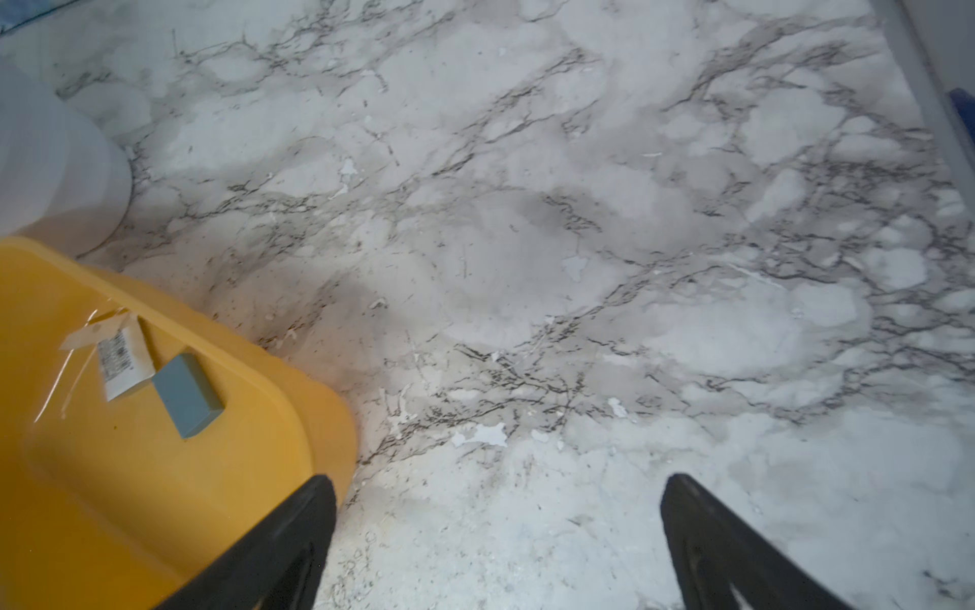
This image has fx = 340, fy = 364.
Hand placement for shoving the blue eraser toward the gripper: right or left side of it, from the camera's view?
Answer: left
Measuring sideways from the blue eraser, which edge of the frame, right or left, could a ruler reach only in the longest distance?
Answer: right
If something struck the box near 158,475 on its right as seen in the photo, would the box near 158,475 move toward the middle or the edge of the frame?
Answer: the edge
